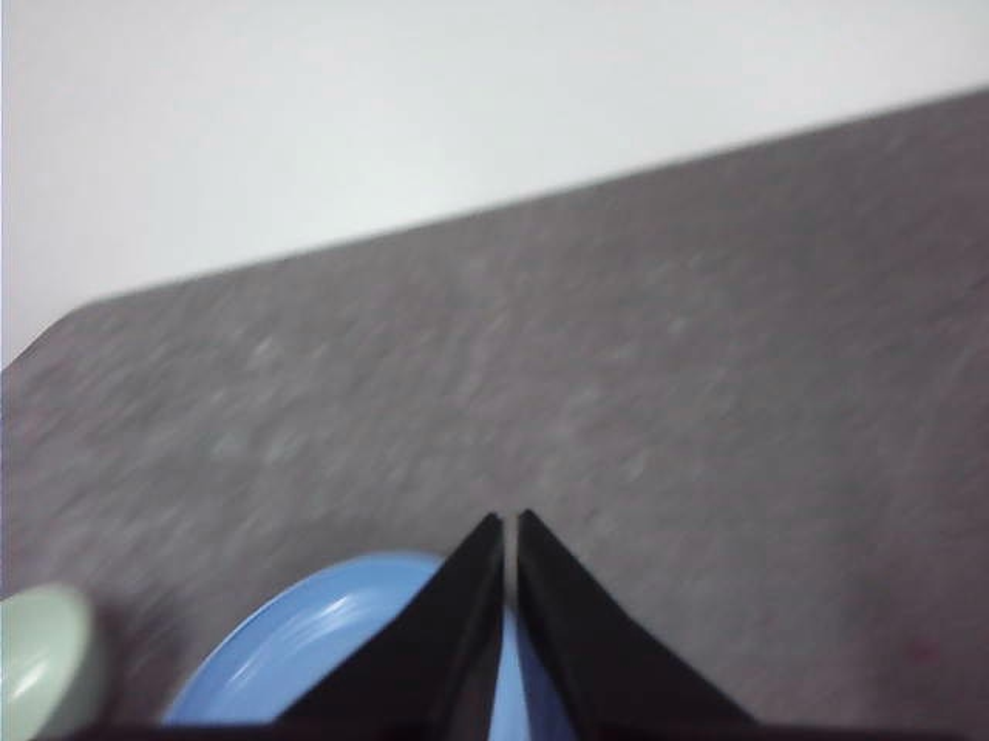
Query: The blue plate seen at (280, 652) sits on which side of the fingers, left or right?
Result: Confirmed: left.
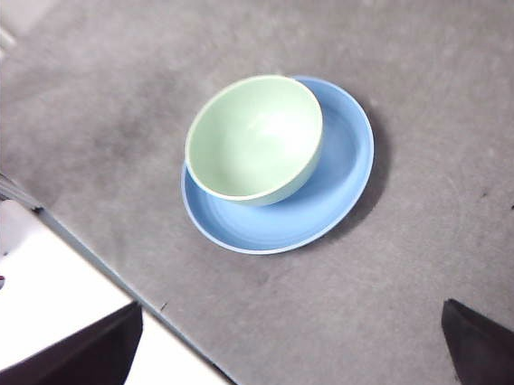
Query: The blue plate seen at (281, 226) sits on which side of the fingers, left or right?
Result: Confirmed: left.
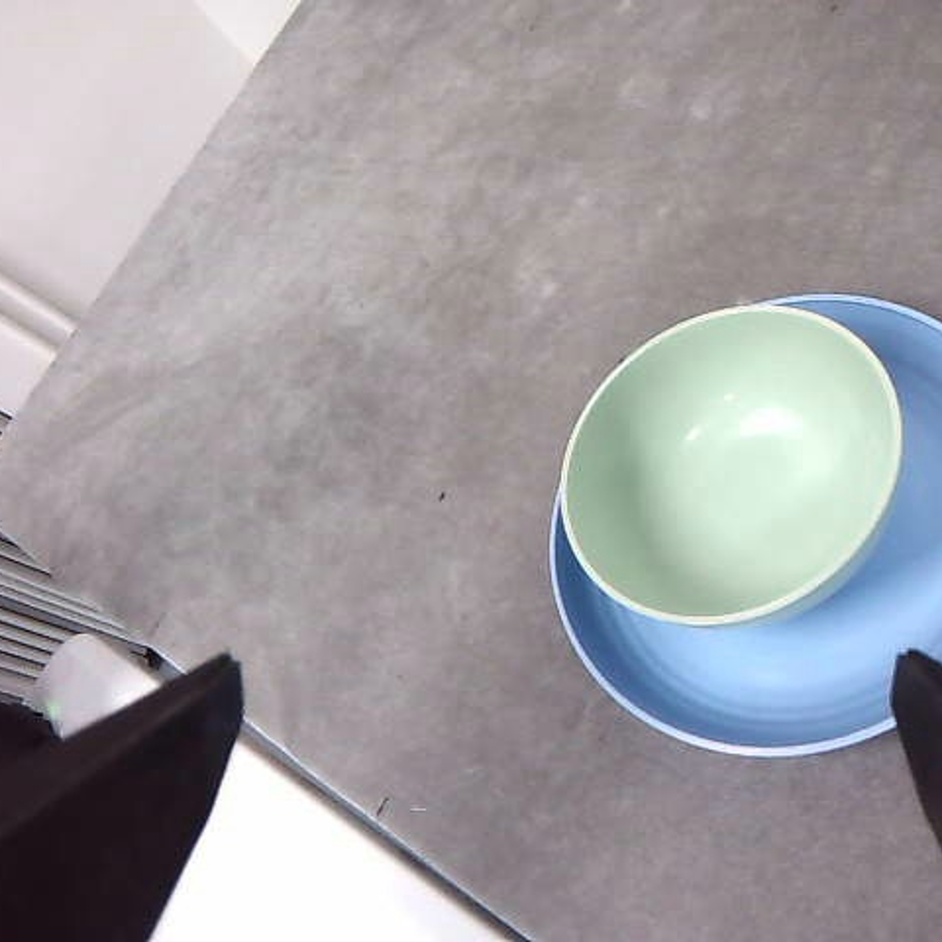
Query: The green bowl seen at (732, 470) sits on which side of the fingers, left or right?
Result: Confirmed: right.
